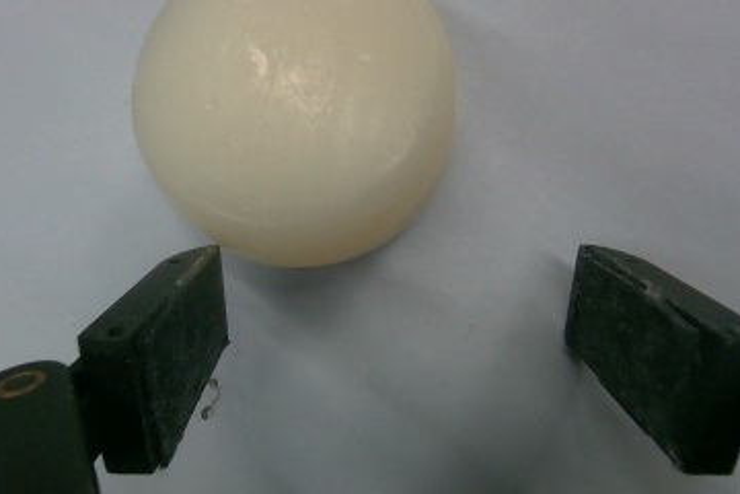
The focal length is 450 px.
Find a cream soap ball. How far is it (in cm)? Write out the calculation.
Position in the image: (292, 97)
Endpoints: (136, 133), (451, 133)
Size in the image = 451 − 136 = 315 px
True size ≈ 6.0 cm
Distance = focal length × true size / size in the image = 450 × 6.0 / 315 = 8.6 cm
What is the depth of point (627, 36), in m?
0.11
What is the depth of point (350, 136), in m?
0.08
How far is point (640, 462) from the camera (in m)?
0.09
